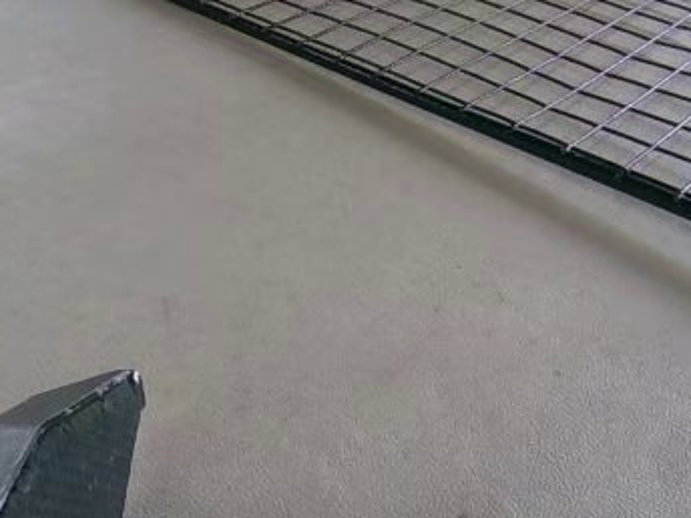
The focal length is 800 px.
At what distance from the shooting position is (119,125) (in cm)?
18.9

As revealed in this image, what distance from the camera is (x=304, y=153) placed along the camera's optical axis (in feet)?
0.596

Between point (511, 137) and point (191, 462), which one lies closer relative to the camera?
point (191, 462)

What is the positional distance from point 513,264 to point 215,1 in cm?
13.4

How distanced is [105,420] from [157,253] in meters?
0.071

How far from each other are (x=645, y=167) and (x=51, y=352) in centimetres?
12.7

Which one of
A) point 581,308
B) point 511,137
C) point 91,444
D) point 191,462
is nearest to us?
point 91,444

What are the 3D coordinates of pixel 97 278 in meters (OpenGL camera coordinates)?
(-0.047, -0.004, -0.151)

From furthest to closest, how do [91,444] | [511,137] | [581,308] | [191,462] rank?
[511,137], [581,308], [191,462], [91,444]

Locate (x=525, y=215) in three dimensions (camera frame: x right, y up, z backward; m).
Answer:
(0.037, 0.009, -0.165)

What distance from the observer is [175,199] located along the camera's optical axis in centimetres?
16.9

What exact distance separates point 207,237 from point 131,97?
0.058 meters

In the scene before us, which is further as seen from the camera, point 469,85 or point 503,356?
point 469,85

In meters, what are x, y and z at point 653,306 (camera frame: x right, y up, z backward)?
(0.057, -0.009, -0.145)

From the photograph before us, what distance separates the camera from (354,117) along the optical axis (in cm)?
19.4

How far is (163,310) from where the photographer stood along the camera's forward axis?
0.145 metres

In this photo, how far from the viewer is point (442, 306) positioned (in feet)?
0.480

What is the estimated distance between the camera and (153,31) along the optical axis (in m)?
0.224

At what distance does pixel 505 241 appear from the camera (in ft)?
0.522

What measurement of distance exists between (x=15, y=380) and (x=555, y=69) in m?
0.150

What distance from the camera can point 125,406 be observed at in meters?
0.095

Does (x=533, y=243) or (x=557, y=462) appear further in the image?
(x=533, y=243)

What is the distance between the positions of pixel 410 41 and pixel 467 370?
0.116 metres
